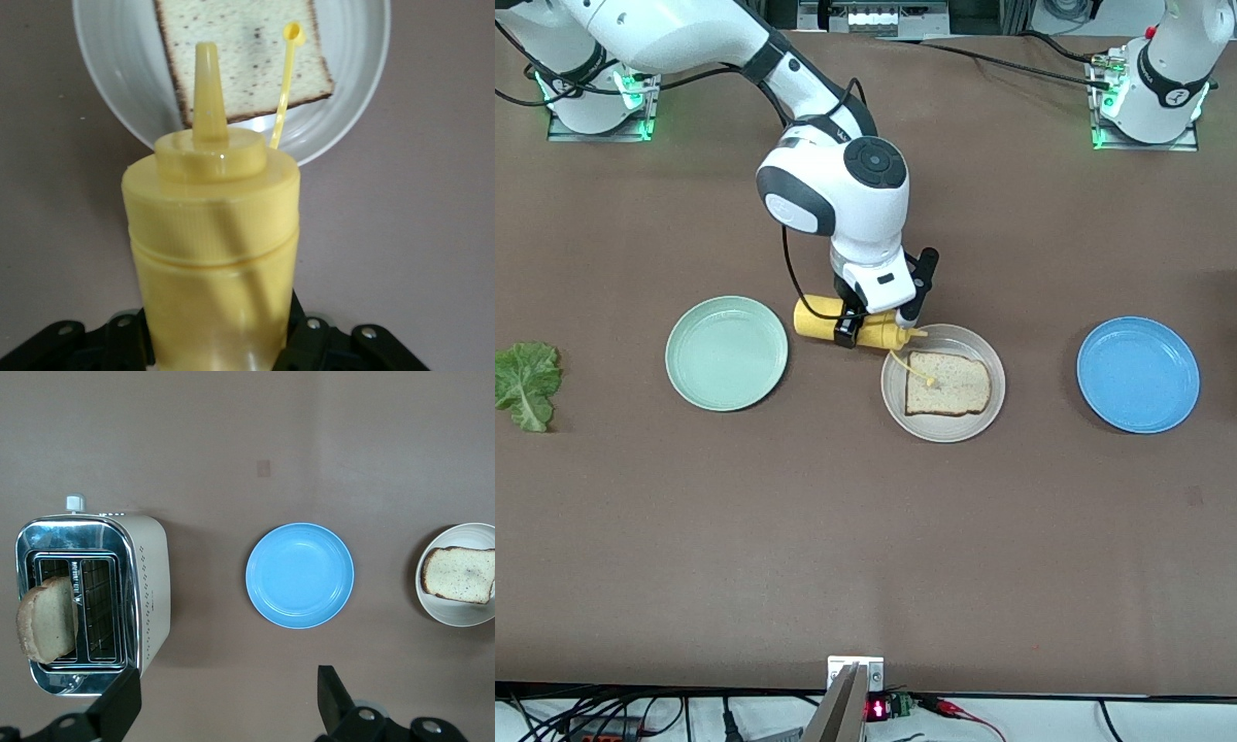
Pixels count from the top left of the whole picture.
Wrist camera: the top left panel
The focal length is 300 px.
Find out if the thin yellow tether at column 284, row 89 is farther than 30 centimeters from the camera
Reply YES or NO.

NO

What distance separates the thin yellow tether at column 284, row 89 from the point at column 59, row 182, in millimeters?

170 millimeters

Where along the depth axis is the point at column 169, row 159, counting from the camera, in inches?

3.4 inches

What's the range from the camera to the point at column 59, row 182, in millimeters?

209 millimeters

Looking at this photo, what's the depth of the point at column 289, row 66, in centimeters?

20.5 centimeters

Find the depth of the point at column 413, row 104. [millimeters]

245 millimeters

